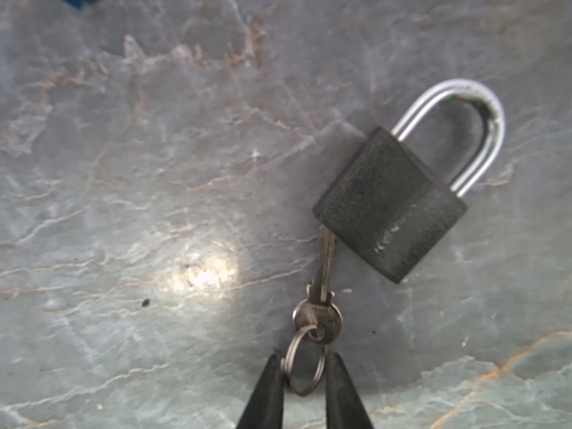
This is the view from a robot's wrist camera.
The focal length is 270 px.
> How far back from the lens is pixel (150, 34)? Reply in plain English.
From the viewpoint of this photo, pixel (150, 34) is 7.6 centimetres away.
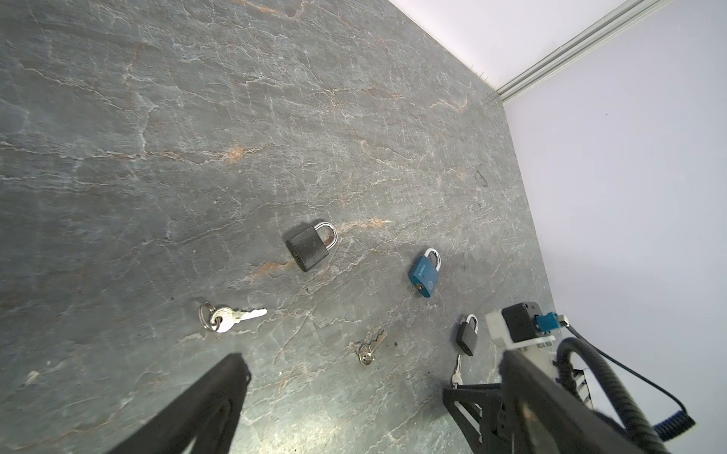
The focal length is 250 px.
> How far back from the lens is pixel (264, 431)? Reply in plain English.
From the viewpoint of this photo, pixel (264, 431) is 19.0 centimetres away.
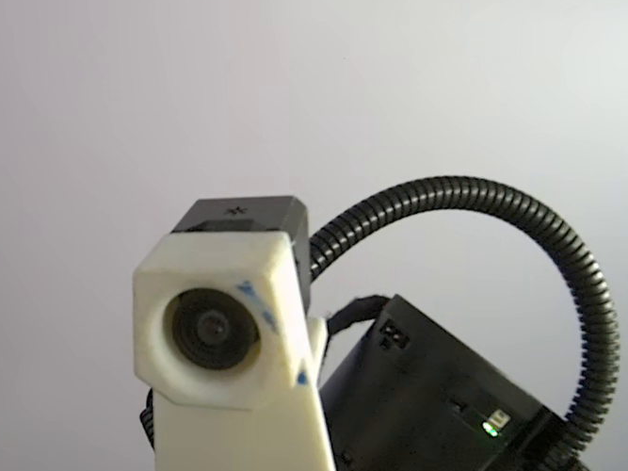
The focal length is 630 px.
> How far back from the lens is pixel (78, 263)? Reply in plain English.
From the viewpoint of this photo, pixel (78, 263) is 58.3 centimetres away.
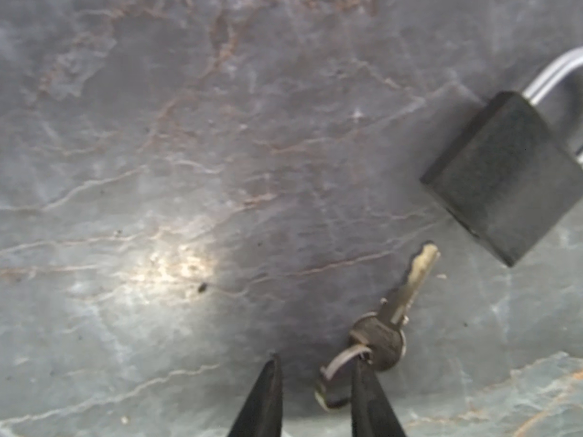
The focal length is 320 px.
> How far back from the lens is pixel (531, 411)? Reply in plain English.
From the viewpoint of this photo, pixel (531, 411) is 10.6 centimetres away.
